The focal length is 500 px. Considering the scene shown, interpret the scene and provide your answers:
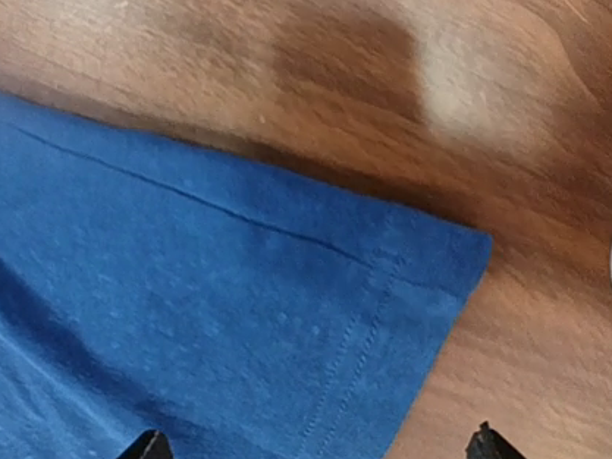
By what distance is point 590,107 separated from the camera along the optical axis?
11.3 cm

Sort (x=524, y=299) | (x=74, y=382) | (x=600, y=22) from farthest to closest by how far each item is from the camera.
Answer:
(x=74, y=382) > (x=524, y=299) > (x=600, y=22)

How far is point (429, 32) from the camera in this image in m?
0.114

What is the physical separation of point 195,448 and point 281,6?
0.136 meters

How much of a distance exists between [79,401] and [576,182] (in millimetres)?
169

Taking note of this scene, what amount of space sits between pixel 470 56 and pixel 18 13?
0.432ft

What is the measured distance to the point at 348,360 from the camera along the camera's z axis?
137mm

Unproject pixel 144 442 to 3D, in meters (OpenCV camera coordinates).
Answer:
(-0.031, 0.041, 0.087)

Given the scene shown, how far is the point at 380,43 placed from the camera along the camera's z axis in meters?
0.116

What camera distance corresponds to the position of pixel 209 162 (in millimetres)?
128

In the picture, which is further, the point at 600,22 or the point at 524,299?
the point at 524,299

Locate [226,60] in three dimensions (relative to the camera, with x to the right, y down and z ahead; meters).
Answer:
(-0.020, -0.043, 0.122)

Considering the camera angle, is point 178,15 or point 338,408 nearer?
point 178,15

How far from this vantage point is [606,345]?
0.422 ft

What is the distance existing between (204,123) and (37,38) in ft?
0.199

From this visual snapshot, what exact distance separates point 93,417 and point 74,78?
11.2 centimetres

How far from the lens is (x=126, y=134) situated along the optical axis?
0.129 meters

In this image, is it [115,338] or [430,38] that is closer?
[430,38]

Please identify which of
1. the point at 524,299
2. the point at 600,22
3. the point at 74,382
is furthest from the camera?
the point at 74,382

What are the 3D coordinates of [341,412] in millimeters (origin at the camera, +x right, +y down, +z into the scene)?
(10, 55, 142)

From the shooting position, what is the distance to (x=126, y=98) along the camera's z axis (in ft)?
0.417

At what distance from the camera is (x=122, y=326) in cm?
14.3

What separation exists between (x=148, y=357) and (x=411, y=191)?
0.092 m
